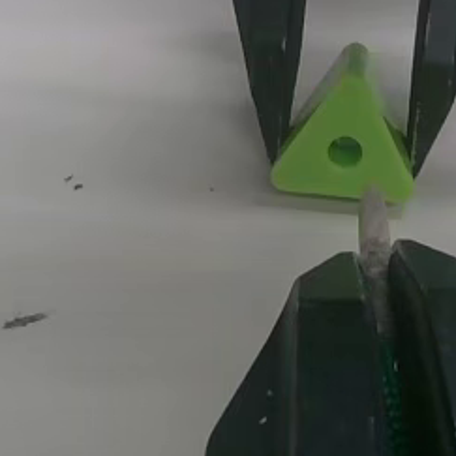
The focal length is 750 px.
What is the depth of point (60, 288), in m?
0.15
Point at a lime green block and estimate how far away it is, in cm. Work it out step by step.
Position in the image: (342, 151)
Opposite edges: (341, 195), (353, 44)
Apparent size = √((353 − 341)² + (195 − 44)²) = 151 px
Real size ≈ 3.6 cm
Depth = focal length × real size / apparent size = 750 × 3.6 / 151 = 17.9 cm
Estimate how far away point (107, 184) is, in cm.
17.6
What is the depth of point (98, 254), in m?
0.16
